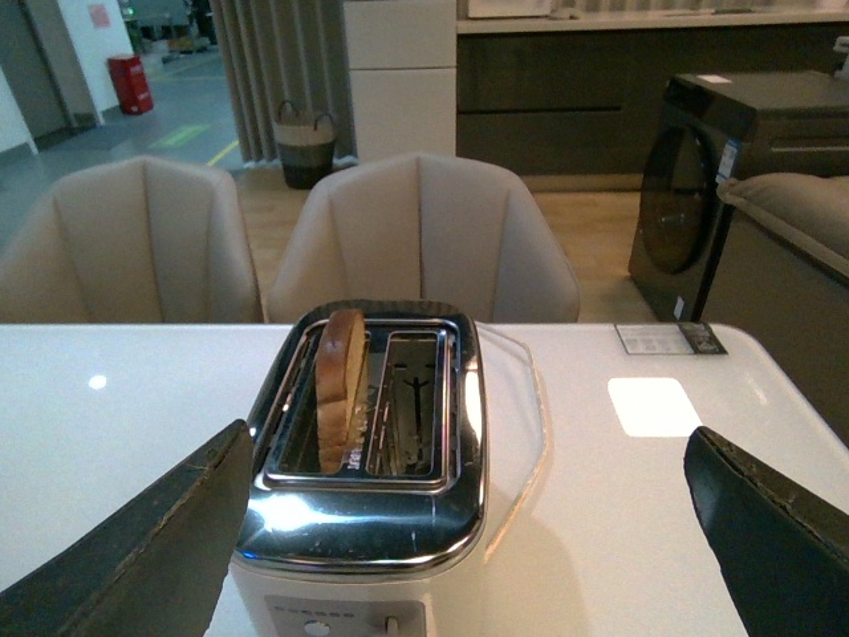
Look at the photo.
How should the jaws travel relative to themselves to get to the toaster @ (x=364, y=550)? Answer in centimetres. It's 3.9 cm to the left, 16.1 cm down and 9.6 cm forward.
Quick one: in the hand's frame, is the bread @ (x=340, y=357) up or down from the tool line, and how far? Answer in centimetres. The TCP, moving up or down in gripper coordinates to center on the bread @ (x=340, y=357), needs to go 11.6 cm down.
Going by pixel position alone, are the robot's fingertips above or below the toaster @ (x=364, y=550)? In the photo, the robot's fingertips are above the toaster @ (x=364, y=550).
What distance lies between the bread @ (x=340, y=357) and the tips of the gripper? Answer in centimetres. About 24.2 cm.
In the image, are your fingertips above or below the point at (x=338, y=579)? The fingertips appear above the point at (x=338, y=579) in the image.
